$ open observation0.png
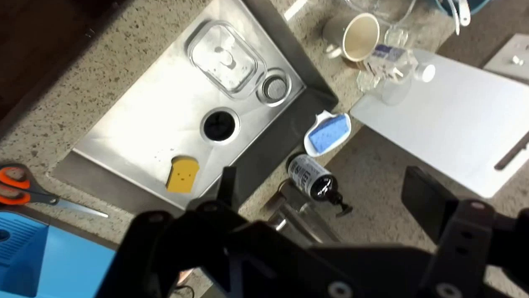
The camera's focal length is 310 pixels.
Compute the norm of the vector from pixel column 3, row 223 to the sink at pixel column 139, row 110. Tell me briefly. Roughly 0.337 m.
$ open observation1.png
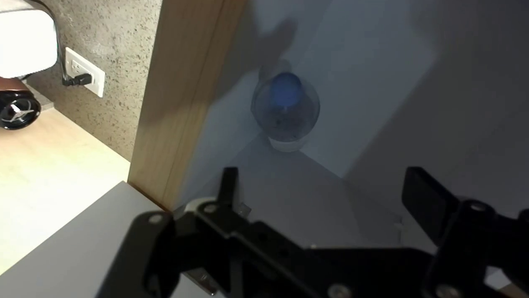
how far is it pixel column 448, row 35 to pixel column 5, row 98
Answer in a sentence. I get 0.838 m.
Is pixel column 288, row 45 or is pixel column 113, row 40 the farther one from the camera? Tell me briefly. Pixel column 113, row 40, I'd say.
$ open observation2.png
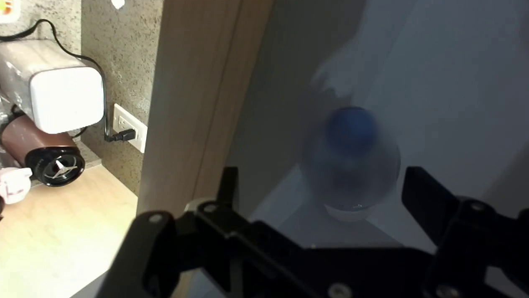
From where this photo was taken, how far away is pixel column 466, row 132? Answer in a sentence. Its depth is about 0.340 m.
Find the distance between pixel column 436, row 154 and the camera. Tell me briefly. Around 0.364 m.
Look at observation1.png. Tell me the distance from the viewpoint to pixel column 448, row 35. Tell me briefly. 0.401 m.
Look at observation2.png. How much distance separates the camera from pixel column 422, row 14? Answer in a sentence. It's about 0.333 m away.
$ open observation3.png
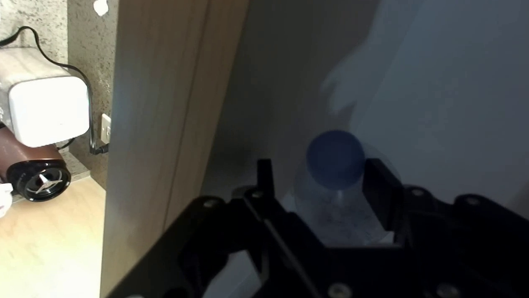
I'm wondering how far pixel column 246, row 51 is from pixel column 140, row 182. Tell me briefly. 0.094 m
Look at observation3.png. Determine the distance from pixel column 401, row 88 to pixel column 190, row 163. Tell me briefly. About 0.278 m, straight-line.
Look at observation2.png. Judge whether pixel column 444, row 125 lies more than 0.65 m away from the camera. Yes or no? No.
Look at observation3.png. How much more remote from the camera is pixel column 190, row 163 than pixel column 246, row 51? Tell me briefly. By about 0.025 m.
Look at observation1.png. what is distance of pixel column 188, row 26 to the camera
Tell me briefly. Looks like 0.243 m.
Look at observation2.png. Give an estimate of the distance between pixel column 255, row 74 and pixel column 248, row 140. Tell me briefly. Approximately 0.045 m.
